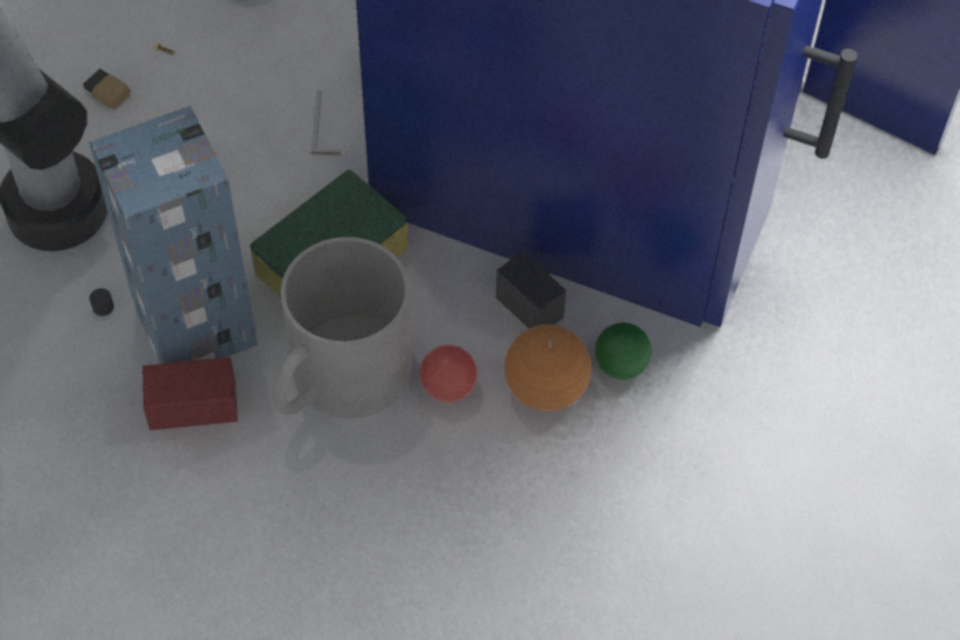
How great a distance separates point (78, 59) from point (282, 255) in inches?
11.61

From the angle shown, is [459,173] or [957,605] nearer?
[957,605]

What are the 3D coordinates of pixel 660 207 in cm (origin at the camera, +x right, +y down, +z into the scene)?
(12.8, -8.0, 129.6)

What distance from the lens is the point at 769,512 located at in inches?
51.79

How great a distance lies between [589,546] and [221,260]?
329 mm

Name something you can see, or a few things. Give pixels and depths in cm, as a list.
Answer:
- block [530, 292]: 136.7 cm
- plug [107, 89]: 149.8 cm

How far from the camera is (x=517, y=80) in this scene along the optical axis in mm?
1245

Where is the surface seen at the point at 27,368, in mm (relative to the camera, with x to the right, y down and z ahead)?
(-339, 36, 1373)

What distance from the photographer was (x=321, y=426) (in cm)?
134.9

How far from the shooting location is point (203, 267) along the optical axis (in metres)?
1.273

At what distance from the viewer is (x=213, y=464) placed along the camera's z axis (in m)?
1.331

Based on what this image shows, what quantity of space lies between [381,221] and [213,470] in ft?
0.753

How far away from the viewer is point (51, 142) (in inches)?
52.37

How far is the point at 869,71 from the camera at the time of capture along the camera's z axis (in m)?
1.455

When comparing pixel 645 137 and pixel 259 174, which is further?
pixel 259 174

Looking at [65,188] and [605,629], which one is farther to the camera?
[65,188]

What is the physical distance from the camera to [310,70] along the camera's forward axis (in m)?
1.529

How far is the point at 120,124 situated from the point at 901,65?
628 millimetres
